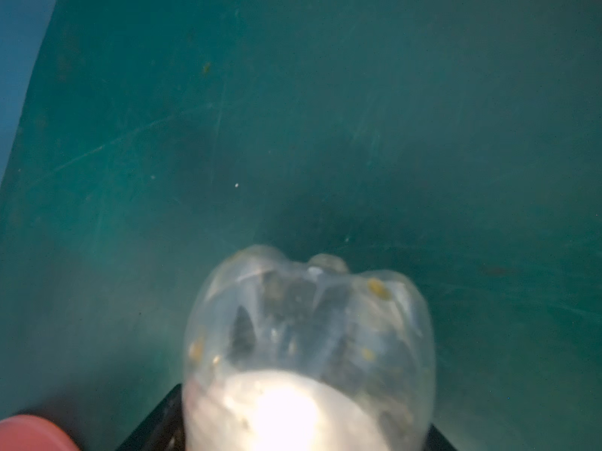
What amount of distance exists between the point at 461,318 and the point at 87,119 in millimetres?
184

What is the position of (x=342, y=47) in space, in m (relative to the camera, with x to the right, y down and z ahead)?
(0.015, -0.061, 0.100)

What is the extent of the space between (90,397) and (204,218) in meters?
0.111

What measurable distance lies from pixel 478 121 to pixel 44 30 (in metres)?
0.203

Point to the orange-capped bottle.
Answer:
(308, 332)

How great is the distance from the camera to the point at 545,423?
8.8 cm

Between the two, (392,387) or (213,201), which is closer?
(392,387)

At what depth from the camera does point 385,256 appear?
9.7cm

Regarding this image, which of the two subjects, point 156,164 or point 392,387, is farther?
point 156,164

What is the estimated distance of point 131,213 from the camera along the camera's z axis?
0.116m

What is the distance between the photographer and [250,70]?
0.349ft

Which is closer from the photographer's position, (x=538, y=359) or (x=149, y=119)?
(x=538, y=359)

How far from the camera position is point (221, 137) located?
0.355ft

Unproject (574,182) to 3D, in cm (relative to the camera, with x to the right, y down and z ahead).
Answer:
(8.5, -1.2, 8.8)

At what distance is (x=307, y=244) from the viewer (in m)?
0.102

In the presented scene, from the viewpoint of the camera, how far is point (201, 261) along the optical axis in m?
0.109

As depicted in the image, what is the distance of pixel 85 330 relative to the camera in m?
0.119
